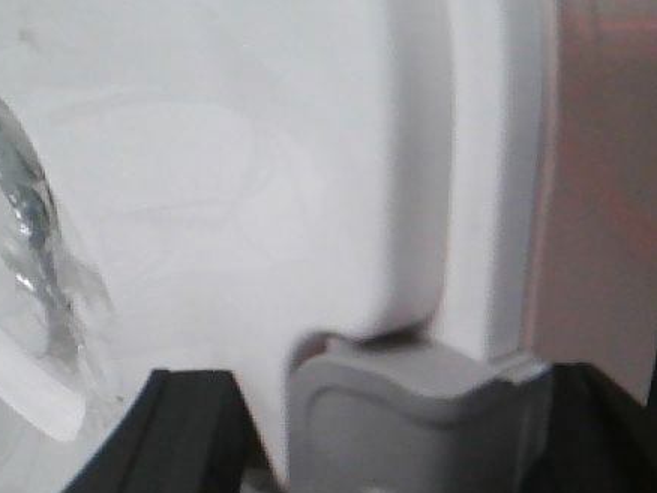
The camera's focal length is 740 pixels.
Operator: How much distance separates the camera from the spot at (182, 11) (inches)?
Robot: About 4.0 inches
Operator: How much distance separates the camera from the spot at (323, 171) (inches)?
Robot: About 3.7 inches
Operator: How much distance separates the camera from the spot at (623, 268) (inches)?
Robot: About 4.1 inches
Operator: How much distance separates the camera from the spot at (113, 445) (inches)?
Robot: About 3.6 inches
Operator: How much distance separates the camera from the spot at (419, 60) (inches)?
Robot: About 3.2 inches
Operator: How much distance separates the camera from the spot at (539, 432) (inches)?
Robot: About 3.7 inches
